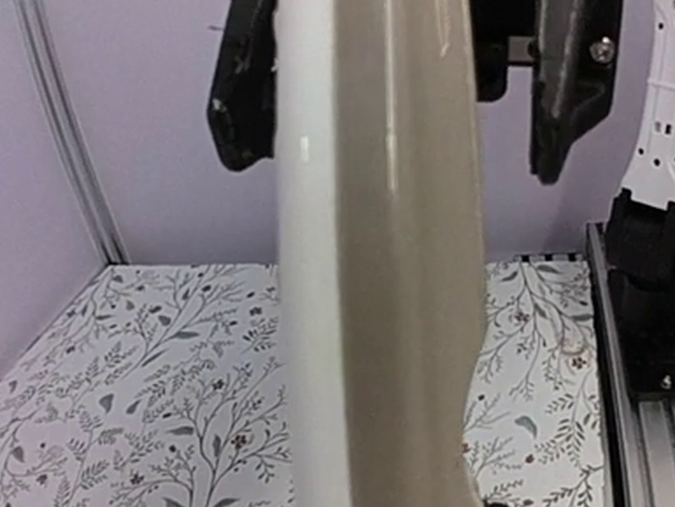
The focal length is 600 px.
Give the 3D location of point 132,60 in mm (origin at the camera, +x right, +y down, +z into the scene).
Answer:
(-290, -263, 773)

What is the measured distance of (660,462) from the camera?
16.02 inches

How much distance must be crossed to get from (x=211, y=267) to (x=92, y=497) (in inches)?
15.53

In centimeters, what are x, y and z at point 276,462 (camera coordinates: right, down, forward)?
(-5.7, 18.4, 50.8)

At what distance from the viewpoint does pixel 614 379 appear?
0.497 meters

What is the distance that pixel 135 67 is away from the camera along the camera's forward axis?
77.7cm

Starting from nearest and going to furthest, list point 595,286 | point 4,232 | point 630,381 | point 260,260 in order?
point 630,381, point 595,286, point 4,232, point 260,260

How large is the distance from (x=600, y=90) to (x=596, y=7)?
0.88 inches

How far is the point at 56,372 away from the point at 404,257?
2.430ft

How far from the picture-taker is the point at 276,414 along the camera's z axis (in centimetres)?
55.9

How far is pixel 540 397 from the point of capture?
504mm

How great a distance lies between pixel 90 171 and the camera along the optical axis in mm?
888

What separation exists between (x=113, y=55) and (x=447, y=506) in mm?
847

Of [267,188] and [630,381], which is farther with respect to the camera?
[267,188]

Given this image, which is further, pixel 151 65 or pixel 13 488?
pixel 151 65

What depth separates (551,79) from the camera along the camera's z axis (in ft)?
0.317

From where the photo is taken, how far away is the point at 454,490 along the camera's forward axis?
6.2cm

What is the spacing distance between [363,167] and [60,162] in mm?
914

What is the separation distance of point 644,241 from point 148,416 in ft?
1.659

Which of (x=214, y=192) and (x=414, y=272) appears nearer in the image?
(x=414, y=272)

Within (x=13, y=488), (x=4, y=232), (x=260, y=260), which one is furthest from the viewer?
(x=260, y=260)

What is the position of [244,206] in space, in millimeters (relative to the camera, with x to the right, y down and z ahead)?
(-133, -67, 849)

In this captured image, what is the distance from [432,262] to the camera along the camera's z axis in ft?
0.192
